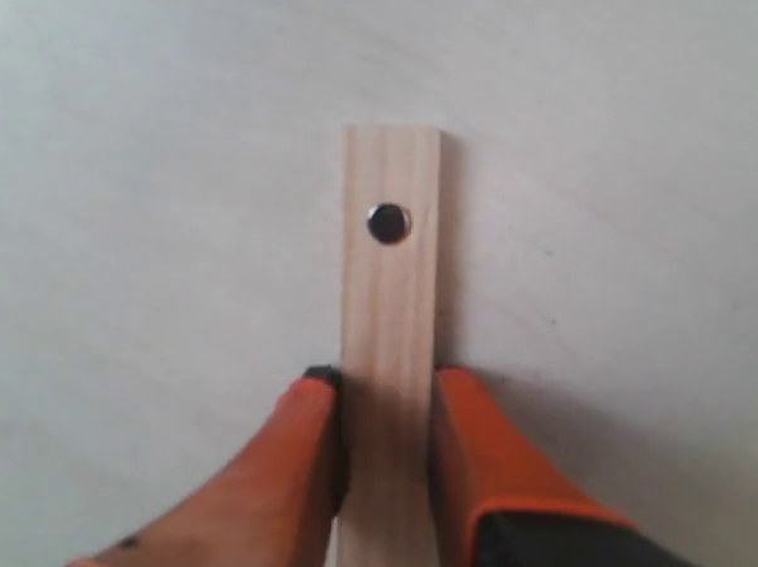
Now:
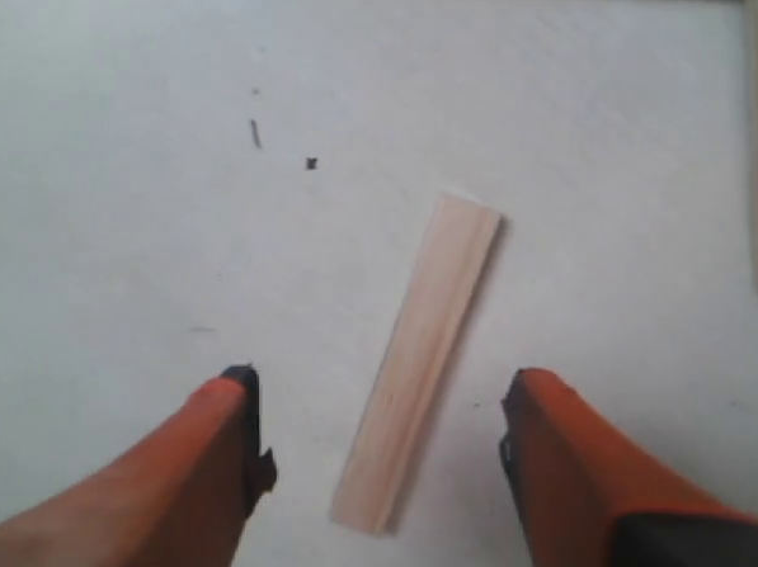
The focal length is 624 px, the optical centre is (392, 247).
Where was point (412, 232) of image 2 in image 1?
out of view
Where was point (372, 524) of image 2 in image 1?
out of view
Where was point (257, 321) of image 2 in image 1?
out of view
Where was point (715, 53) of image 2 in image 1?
out of view
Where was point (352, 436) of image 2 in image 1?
out of view
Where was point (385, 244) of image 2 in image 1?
out of view
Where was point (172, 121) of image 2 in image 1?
out of view
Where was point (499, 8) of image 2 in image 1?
out of view
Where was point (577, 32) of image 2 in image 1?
out of view
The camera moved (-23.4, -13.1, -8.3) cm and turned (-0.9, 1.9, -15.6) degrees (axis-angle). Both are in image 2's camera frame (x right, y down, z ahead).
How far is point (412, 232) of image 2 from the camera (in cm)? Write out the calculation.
Match in image 1: out of view, so can't triangulate
Depth ~ 18.7 cm
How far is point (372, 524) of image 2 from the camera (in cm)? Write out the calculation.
Match in image 1: out of view, so can't triangulate
Depth ~ 20.0 cm
